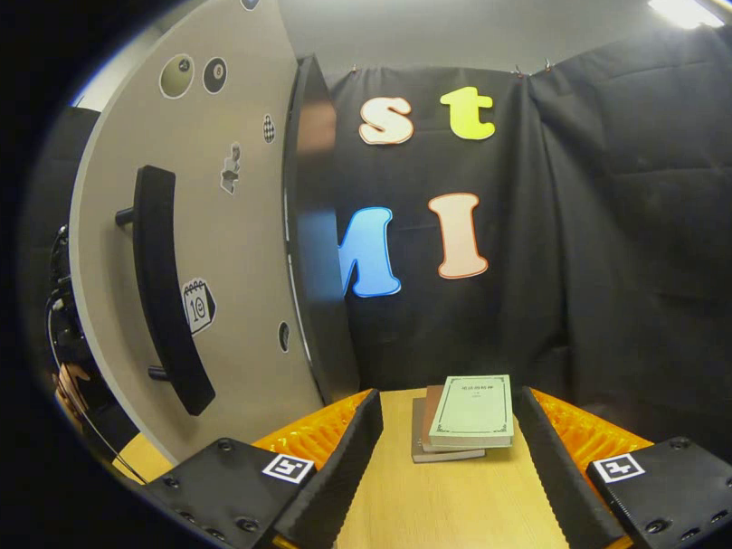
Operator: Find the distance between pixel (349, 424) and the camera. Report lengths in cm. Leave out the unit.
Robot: 10.9
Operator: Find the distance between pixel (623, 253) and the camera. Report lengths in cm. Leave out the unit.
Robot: 49.0
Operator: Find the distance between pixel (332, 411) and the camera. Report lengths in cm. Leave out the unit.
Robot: 12.4
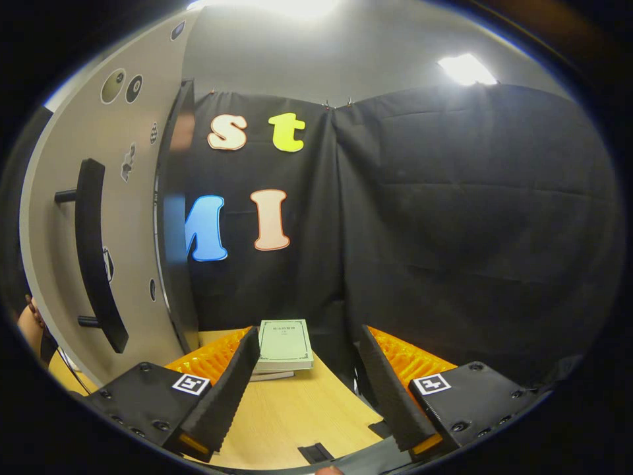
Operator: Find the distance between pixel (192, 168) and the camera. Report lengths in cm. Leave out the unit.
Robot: 67.4
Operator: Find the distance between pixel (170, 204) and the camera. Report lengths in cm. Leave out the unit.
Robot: 35.0
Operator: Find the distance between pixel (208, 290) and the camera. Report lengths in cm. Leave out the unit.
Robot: 72.4
